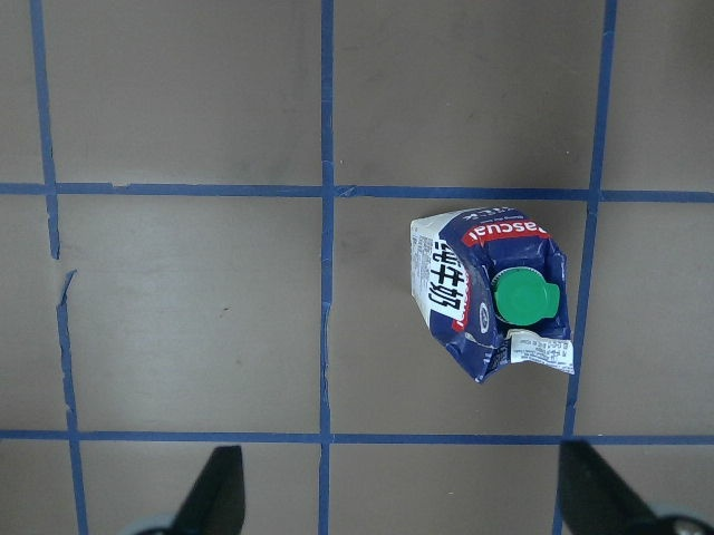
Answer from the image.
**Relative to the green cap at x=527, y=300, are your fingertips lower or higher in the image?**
lower

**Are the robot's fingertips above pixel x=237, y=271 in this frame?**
no

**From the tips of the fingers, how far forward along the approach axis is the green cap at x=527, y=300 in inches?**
5.0 inches

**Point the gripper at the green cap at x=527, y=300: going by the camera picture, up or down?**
up

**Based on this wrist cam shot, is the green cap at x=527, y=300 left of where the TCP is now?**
no

